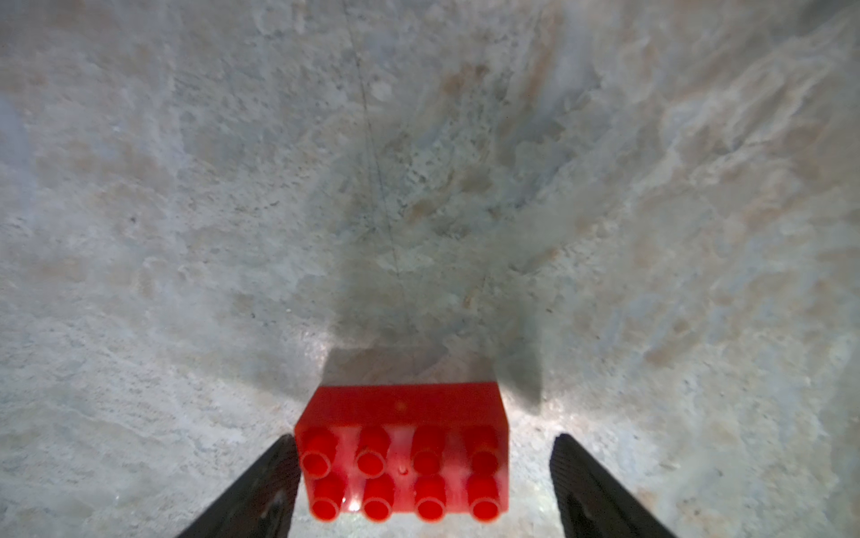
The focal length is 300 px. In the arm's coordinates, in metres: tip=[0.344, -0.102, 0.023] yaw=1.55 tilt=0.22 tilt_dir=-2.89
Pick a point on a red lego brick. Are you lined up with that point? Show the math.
Red lego brick: at (398, 447)
Spot straight below the gripper: (425, 445)
Gap right in the picture ~ -0.008 m
Gap up in the picture ~ 0.006 m
Picture right, in the arm's axes = (cos(yaw), sin(yaw)) = (cos(1.55), sin(1.55)) = (0.021, 1.000)
Picture up, in the arm's axes = (-sin(yaw), cos(yaw)) = (-1.000, 0.021)
Move = gap right * picture right + gap up * picture up = -0.008 * (0.021, 1.000) + 0.006 * (-1.000, 0.021) = (-0.006, -0.008) m
New position = tip + move = (0.344, -0.102) + (-0.006, -0.008) = (0.338, -0.110) m
Length of the move = sqrt((-0.006)**2 + (-0.008)**2) = 0.010 m
Lined up (within 0.02 m)? 0.010 < 0.02, so yes
